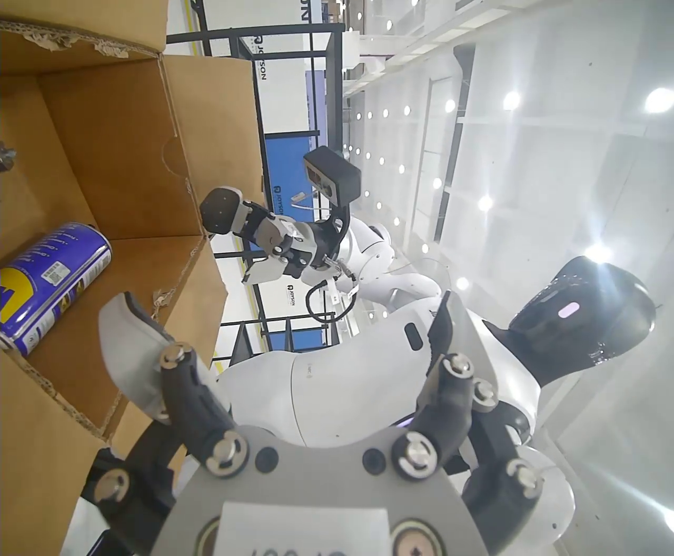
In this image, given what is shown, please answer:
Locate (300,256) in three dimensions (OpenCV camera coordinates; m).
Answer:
(-0.025, -0.031, 0.295)

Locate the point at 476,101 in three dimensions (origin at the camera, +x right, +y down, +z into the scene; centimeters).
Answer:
(270.8, -317.3, 420.2)

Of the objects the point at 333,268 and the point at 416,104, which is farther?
the point at 416,104

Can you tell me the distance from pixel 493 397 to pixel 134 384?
4.51 inches

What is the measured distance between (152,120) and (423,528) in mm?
423

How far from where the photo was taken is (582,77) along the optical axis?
9.235 ft

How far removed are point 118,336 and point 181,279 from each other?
0.260 m

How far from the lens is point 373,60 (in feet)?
17.439

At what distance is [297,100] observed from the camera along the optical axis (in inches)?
101.69

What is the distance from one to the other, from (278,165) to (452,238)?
401.9cm

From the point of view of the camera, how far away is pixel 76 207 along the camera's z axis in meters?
0.320

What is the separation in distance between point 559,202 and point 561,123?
1067mm

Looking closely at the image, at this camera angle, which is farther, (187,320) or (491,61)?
(491,61)

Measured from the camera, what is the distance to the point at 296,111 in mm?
2641

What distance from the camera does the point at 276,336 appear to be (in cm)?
391.2

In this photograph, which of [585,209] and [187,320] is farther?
[585,209]

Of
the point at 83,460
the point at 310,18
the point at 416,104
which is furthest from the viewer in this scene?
the point at 416,104

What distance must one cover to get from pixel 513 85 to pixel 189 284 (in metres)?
5.465

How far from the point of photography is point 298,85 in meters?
2.508

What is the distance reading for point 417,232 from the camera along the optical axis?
6.106 metres

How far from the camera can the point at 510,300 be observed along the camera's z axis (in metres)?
4.342

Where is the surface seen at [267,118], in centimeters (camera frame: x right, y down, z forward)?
(-58.2, -176.2, 265.0)

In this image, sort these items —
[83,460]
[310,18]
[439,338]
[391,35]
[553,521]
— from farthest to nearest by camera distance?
[391,35] > [310,18] > [553,521] > [83,460] > [439,338]
